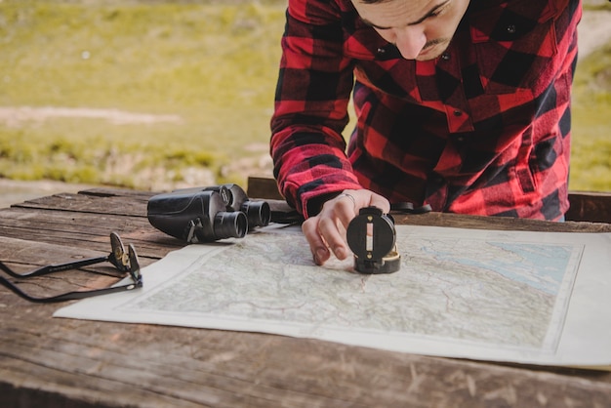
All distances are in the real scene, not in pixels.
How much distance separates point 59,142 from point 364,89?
352 cm

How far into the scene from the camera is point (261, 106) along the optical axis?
536 cm

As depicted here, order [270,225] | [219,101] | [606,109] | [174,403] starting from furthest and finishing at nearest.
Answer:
1. [219,101]
2. [606,109]
3. [270,225]
4. [174,403]

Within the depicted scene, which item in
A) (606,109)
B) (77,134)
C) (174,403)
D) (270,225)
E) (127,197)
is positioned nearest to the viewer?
(174,403)

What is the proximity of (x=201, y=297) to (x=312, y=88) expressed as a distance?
0.59 meters

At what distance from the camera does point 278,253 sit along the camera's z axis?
85cm

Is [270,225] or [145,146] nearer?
[270,225]

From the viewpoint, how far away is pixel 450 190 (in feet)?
4.02

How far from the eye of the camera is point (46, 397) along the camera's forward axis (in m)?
0.48

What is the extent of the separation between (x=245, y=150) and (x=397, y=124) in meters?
3.11

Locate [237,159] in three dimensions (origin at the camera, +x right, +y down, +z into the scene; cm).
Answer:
(-45, -29, 407)

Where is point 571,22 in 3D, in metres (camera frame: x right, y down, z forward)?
(0.45, -0.31, 1.05)

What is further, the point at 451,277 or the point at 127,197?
the point at 127,197

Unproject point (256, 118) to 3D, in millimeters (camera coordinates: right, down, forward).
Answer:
(-415, -720, 5219)

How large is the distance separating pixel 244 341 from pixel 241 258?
0.27 metres

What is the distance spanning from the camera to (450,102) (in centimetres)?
110

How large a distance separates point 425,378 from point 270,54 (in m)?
5.49

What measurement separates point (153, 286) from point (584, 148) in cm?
291

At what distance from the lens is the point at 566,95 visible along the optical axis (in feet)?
4.02

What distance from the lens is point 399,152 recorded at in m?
1.26

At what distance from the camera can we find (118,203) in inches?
47.3

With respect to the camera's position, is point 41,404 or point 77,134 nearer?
point 41,404

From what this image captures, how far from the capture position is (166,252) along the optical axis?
2.83 ft
